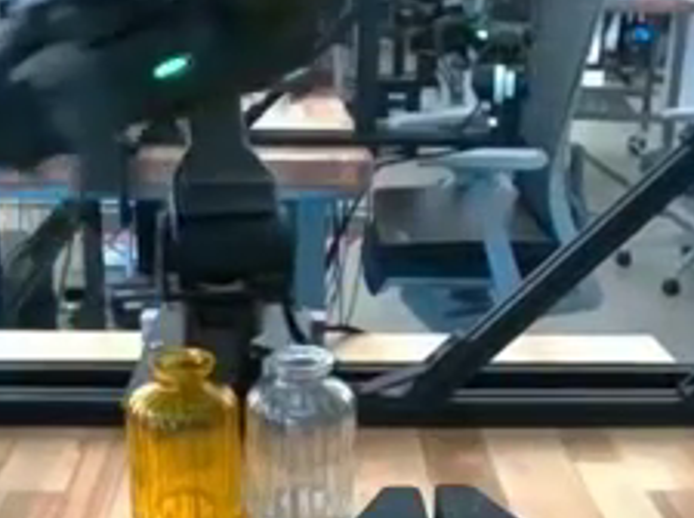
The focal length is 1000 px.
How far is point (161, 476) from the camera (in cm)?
54.5
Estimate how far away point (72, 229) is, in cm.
255.7
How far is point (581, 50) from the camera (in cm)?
182.2
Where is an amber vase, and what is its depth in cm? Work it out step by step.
Position in the image: (186, 448)
Opposite edges: (127, 446), (238, 441)
Size in the image = sqrt((238 - 127)^2 + (446 - 441)^2) = 111 px
Real size ≈ 6.1 cm
Distance = focal length * real size / size in the image = 1000 * 6.1 / 111 = 55.0 cm
